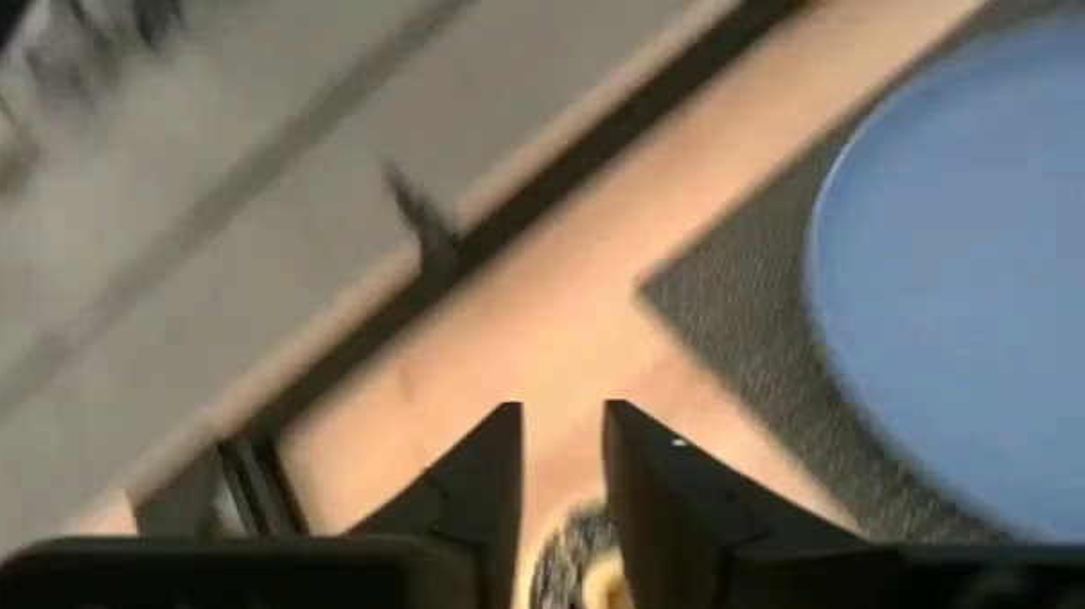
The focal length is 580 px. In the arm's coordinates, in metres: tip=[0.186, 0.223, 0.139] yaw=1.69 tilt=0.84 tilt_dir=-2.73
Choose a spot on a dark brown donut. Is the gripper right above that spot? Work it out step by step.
Dark brown donut: at (577, 584)
Spot straight below the gripper: (646, 519)
Error right in the image ≈ -0.027 m
Error up in the image ≈ -0.022 m
Image right, in the arm's axes = (cos(yaw), sin(yaw)) = (cos(1.69), sin(1.69)) = (-0.119, 0.993)
Image up, in the arm's axes = (-sin(yaw), cos(yaw)) = (-0.993, -0.119)
Move = error right · image right + error up · image up = -0.027 · (-0.119, 0.993) + (-0.022) · (-0.993, -0.119) = (0.025, -0.024) m
Target = tip + move = (0.186, 0.223) + (0.025, -0.024) = (0.211, 0.199) m
Distance to move = √(0.025² + (-0.024)²) = 0.035 m
Lined up (within 0.02 m)? 0.035 ≥ 0.02, so no
